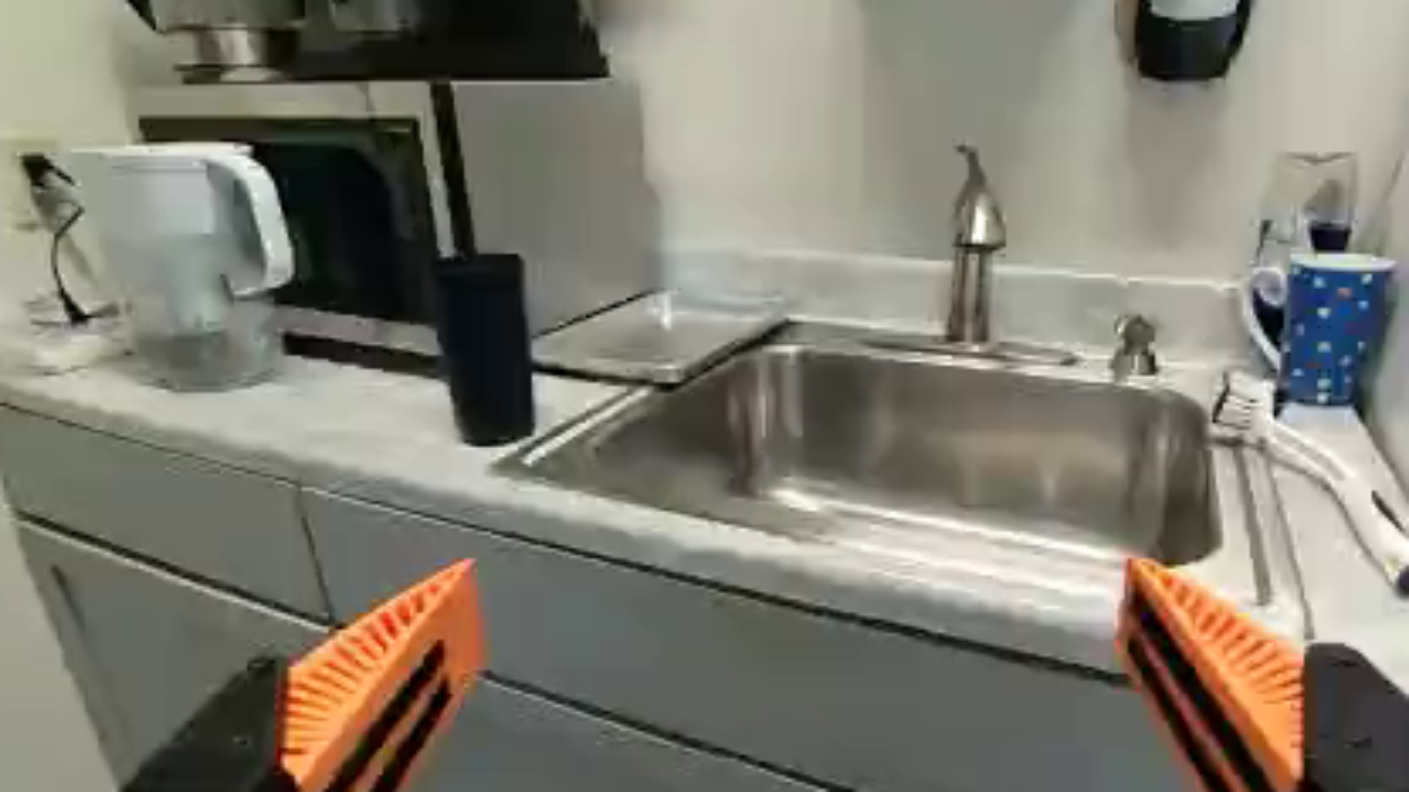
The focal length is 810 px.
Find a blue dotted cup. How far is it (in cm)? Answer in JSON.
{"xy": [1339, 292], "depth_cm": 74.6}
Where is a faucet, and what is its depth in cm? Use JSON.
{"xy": [977, 225], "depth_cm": 95.7}
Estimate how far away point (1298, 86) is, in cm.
83.3
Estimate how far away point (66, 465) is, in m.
0.904
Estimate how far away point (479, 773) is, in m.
0.801
